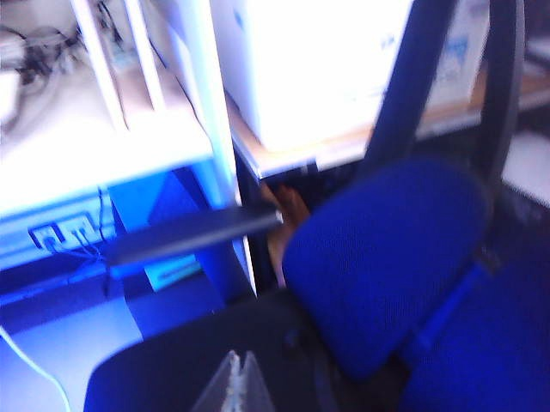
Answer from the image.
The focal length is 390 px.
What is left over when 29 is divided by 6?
The remainder is 5.
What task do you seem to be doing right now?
No clear task is visible
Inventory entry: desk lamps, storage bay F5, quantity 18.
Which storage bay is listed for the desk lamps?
F5
For the spot at column 499, row 343 and the chair at column 379, row 257, whose distance to the camera is larger? Answer in JSON.
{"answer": "chair"}
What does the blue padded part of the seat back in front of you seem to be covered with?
Fabric
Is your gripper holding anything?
Nothing that can be seen
